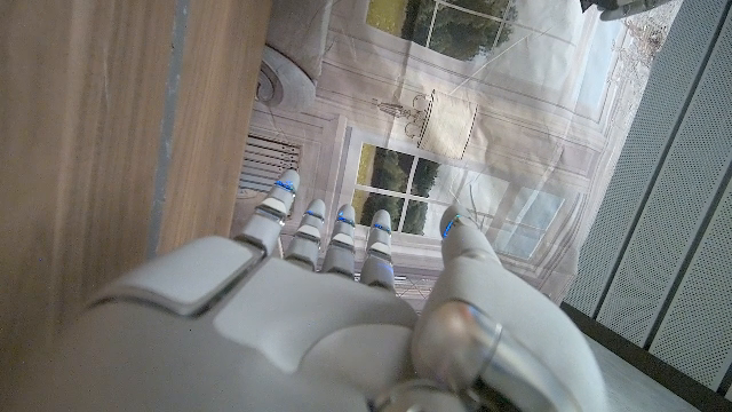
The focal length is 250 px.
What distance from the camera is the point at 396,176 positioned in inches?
22.24

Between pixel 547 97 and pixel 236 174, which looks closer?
pixel 236 174

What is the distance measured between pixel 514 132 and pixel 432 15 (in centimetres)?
27.5

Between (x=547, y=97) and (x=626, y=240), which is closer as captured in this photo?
(x=547, y=97)

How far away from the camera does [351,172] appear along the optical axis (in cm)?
53.7

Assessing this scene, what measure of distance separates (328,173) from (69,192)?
0.403 metres

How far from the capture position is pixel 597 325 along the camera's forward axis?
3.909 ft

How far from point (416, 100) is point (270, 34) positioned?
0.288 metres

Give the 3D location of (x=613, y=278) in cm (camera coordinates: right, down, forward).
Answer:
(109.2, 26.5, 114.3)

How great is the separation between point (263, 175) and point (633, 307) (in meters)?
1.497

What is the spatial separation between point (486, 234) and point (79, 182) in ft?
2.252

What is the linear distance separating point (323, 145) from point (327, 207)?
11.8 centimetres

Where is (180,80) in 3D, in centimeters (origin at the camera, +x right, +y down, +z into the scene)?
(-16.0, -10.4, 21.4)

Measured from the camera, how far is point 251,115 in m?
0.463

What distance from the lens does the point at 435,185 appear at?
1.938ft

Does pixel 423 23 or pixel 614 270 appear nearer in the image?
pixel 423 23

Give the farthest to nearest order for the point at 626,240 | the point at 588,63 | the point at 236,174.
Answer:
the point at 626,240 → the point at 588,63 → the point at 236,174

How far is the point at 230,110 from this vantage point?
0.343m

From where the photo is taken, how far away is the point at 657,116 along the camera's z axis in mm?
1098

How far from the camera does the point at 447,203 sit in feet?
2.004

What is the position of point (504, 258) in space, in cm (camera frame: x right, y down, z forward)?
(35.7, 10.6, 67.6)

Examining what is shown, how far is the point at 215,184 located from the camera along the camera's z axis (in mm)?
350

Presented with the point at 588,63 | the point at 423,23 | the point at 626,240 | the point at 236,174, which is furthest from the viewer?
the point at 626,240
